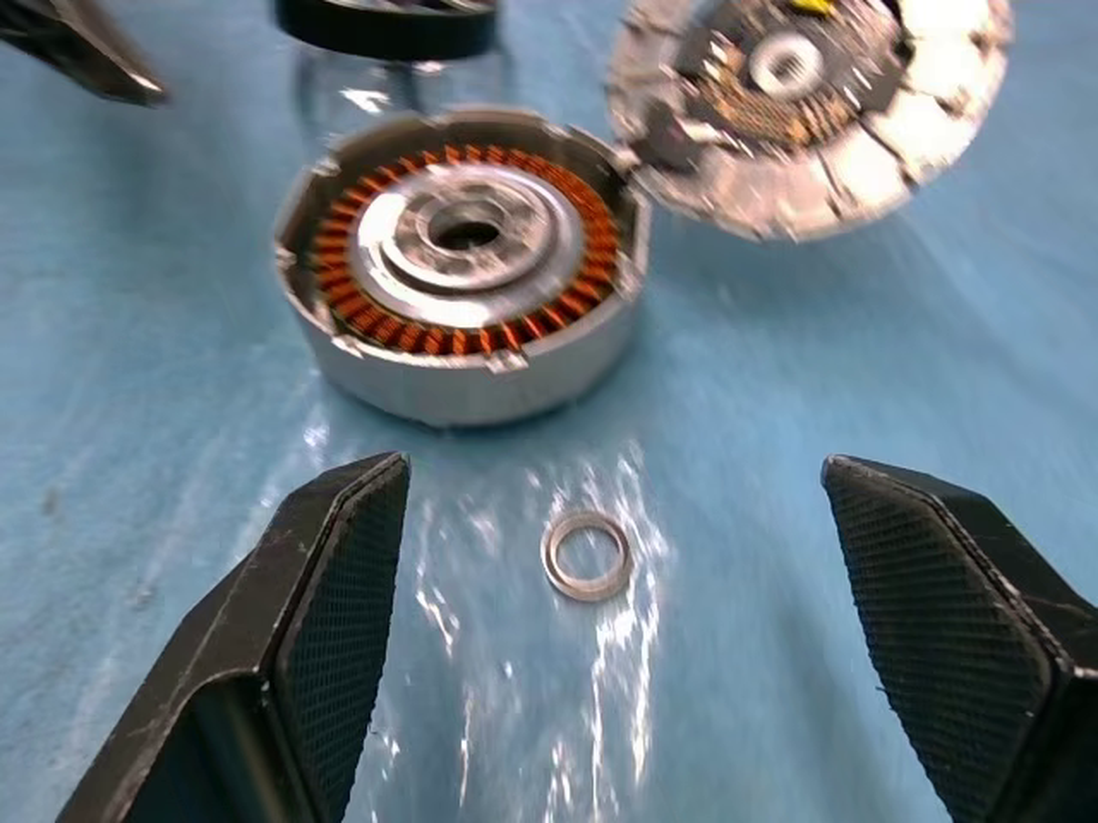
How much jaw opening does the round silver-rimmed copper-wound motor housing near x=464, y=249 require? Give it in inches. 3.4 inches.
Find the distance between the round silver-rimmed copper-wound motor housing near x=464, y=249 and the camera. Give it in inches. 6.8 inches.
